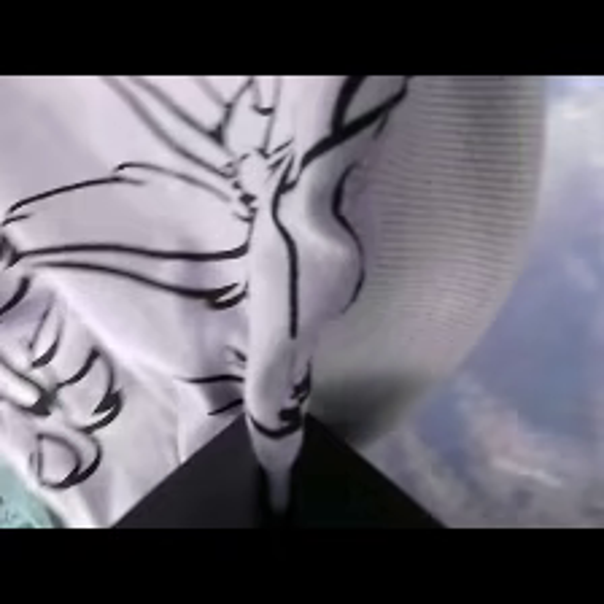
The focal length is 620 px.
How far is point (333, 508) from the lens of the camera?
5.06 inches

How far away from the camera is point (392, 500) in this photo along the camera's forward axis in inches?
5.13

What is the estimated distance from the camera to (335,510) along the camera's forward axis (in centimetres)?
12.8
